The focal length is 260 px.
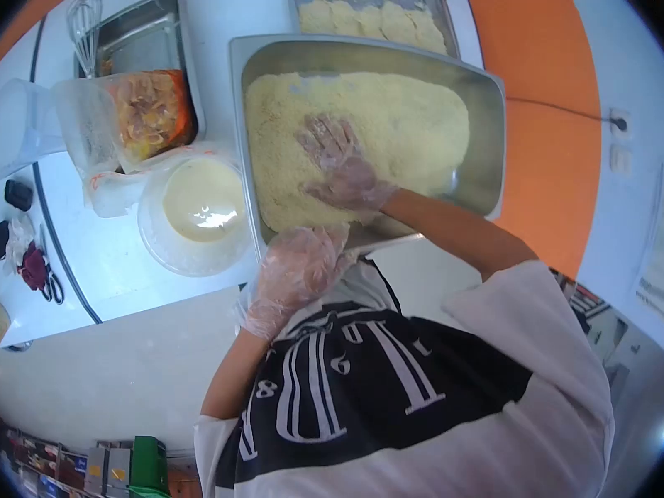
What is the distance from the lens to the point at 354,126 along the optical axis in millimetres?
426

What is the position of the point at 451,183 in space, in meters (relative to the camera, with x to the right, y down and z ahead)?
(0.298, -0.163, 0.568)

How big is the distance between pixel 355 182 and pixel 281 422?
14.57 inches

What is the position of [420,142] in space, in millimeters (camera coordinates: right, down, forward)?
(179, -214, 457)

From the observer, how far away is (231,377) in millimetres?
309

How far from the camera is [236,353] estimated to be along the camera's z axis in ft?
1.04

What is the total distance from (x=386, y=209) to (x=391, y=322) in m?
0.18

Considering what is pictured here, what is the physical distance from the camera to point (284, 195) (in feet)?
1.39

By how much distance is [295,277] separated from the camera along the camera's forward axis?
0.32m

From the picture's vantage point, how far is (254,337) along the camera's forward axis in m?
0.32

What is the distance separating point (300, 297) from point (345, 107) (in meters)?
0.34

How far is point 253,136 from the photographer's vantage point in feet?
1.19

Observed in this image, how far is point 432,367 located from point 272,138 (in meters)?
0.39

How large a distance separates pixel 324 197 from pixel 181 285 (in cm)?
33.0

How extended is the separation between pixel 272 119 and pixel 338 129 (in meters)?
0.12

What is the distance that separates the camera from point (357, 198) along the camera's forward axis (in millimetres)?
435

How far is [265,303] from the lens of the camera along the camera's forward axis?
1.057 feet

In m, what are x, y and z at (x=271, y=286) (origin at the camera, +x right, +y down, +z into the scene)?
(-0.078, 0.048, 0.321)
